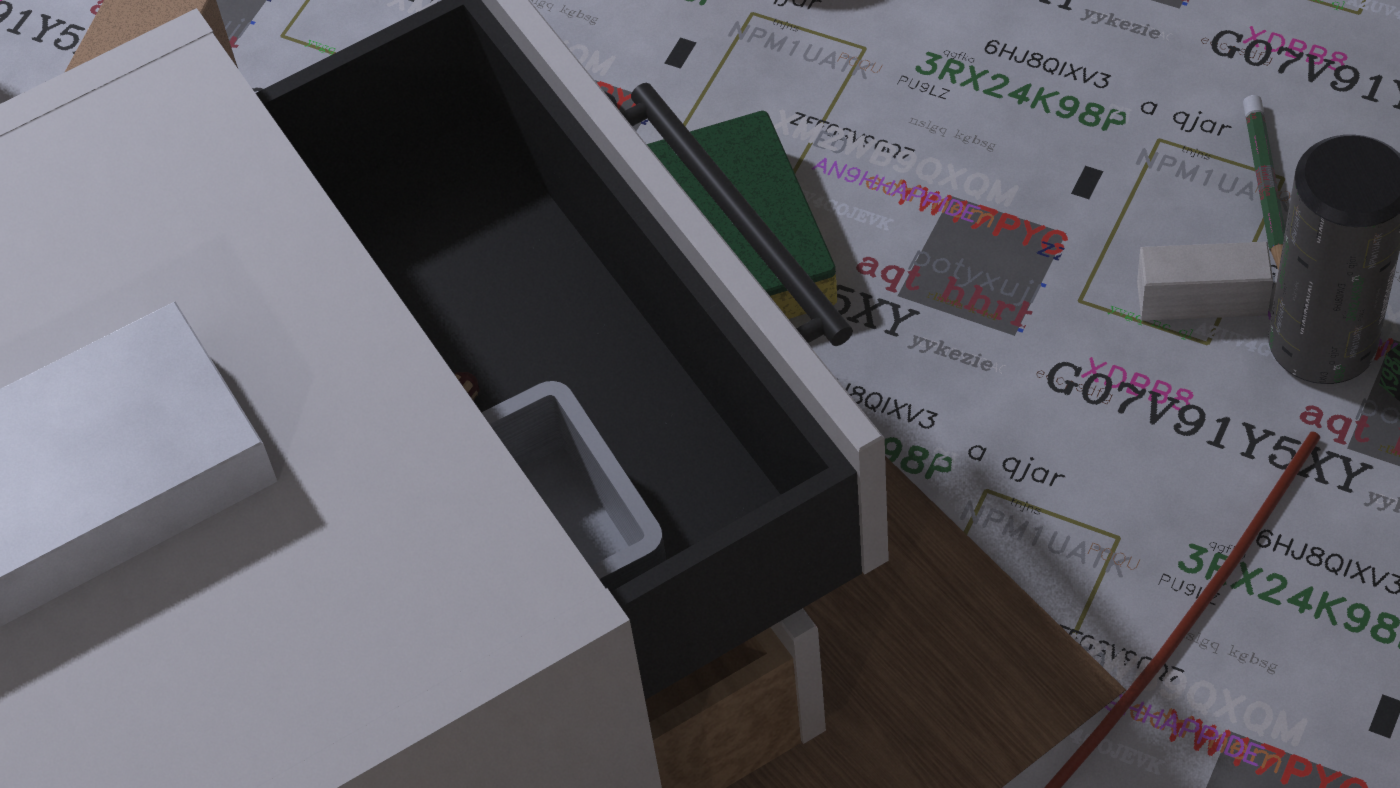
is the point at [533, 558] closer than 0.51 metres to the camera
(yes/no) Answer: No.
is the pencil located at [1265, 175] closer than 3.2 metres to the camera
(yes/no) Answer: Yes.
is the point at [1268, 305] closer than 0.6 metres to the camera
(yes/no) Answer: No.
is the can located at [1337, 259] closer than 0.9 metres to the camera
(yes/no) Answer: No.
is the point at [885, 756] closer than 2 metres to the camera
(yes/no) Answer: Yes.
is the point at [735, 698] closer than 0.6 metres to the camera
(yes/no) Answer: No.
